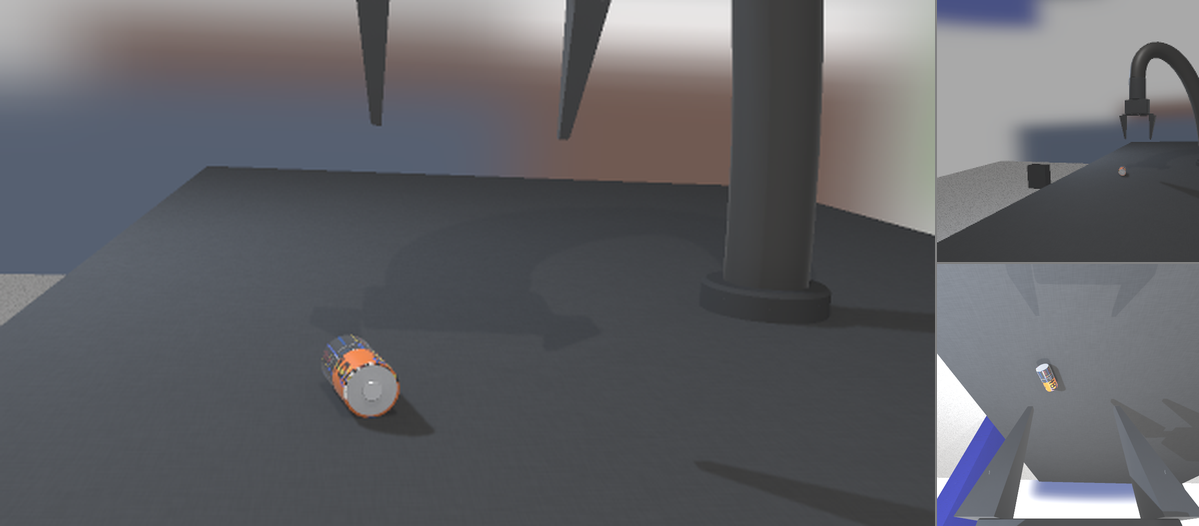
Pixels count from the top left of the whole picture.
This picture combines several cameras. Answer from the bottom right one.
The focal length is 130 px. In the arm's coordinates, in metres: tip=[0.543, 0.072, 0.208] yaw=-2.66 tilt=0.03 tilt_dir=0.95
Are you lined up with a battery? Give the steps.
Battery: at (1047, 377)
Going straight down, the gripper lands at: (1073, 354)
Offset right in the picture: about -0.048 m
Offset up in the picture: about -0.034 m
Picture right, in the arm's axes = (cos(yaw), sin(yaw)) = (cos(-2.66), sin(-2.66)) = (-0.886, -0.463)
Picture up, in the arm's axes = (-sin(yaw), cos(yaw)) = (0.463, -0.886)
Move = offset right * picture right + offset up * picture up = -0.048 * (-0.886, -0.463) + (-0.034) * (0.463, -0.886) = (0.027, 0.052) m
New position = tip + move = (0.543, 0.072) + (0.027, 0.052) = (0.570, 0.124) m
Length of the move = sqrt(0.027^2 + 0.052^2) = 0.059 m
Lined up (within 0.02 m)? 0.059 >= 0.02, so no
